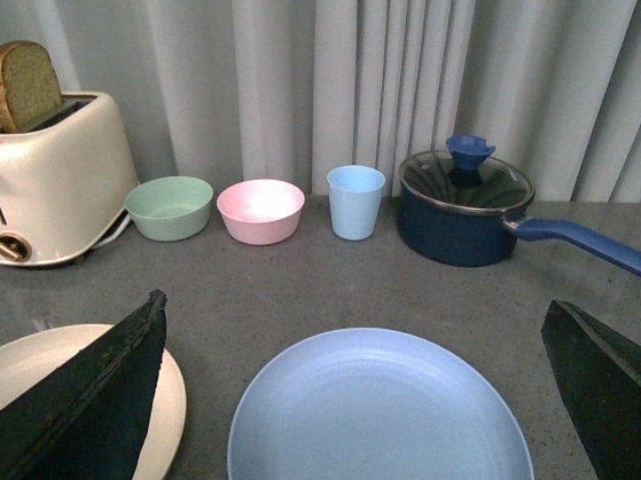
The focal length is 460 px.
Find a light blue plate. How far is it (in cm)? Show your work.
Location: (381, 412)
Edge pixels: (239, 403), (506, 403)
Size in the image = 506 − 239 = 267 px
True size ≈ 21.2 cm
Depth = focal length × true size / size in the image = 460 × 21.2 / 267 = 36.5 cm
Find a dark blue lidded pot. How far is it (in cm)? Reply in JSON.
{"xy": [464, 206], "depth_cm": 52.0}
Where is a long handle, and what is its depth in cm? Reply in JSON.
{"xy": [594, 248], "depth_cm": 45.1}
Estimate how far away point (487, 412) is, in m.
0.367
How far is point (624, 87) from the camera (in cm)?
60.8
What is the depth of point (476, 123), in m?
0.674
